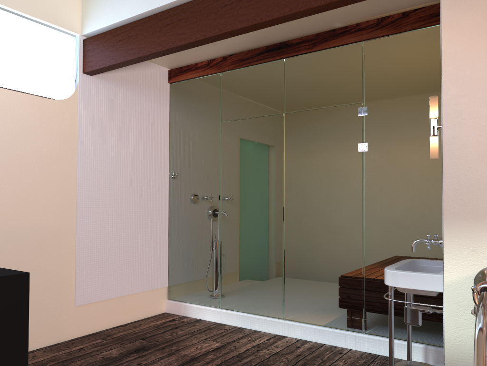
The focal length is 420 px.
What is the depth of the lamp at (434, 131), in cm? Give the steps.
Opposite edges: (433, 95), (434, 158)
Real size ≈ 33.1 cm
Size in the image = √((434 - 433)² + (158 - 95)²) = 63 px
Depth = focal length · real size / size in the image = 420 · 33.1 / 63 = 220.7 cm
